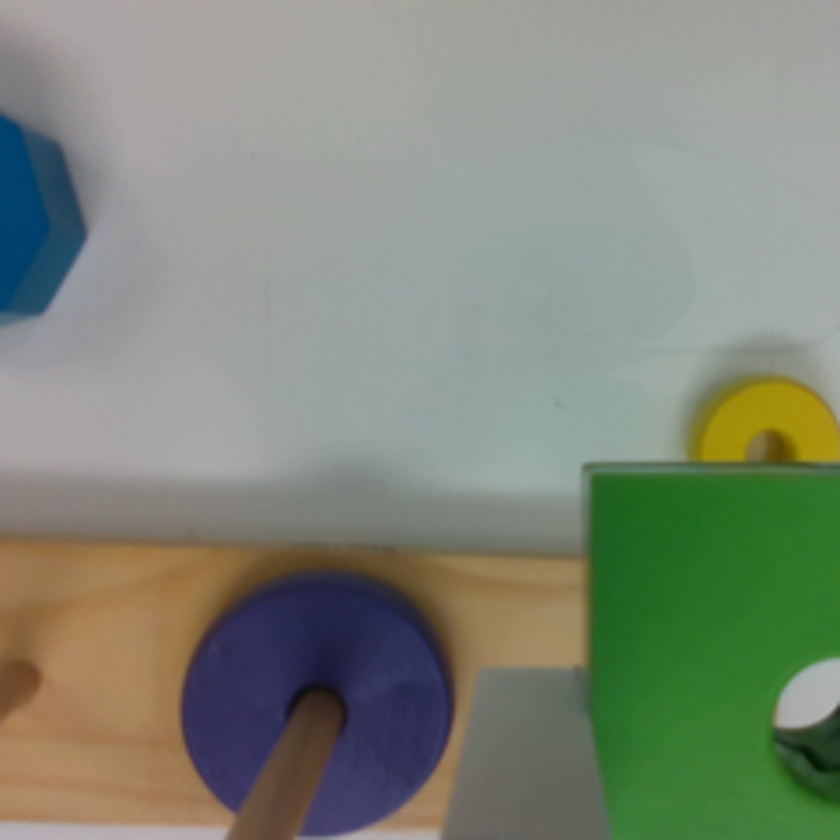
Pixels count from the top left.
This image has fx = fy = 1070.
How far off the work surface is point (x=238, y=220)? Relative to the work surface, the height of point (x=238, y=220) is 0 mm.
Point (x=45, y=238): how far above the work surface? Measured up from the work surface, point (x=45, y=238) is at 24 mm.
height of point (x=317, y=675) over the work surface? Relative to the work surface, the height of point (x=317, y=675) is 40 mm.
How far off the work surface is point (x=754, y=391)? Measured up from the work surface, point (x=754, y=391) is at 18 mm.
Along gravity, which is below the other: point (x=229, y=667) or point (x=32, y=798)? The one that's lower is point (x=32, y=798).
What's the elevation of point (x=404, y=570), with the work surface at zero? Relative to the work surface, the height of point (x=404, y=570) is 20 mm.
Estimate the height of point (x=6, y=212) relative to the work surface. Point (x=6, y=212) is 26 mm above the work surface.
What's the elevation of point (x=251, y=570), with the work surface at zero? Measured up from the work surface, point (x=251, y=570) is at 23 mm.
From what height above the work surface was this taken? The camera is 340 mm above the work surface.
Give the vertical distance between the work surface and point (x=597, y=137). Relative to the work surface, the height of point (x=597, y=137) is 0 mm.
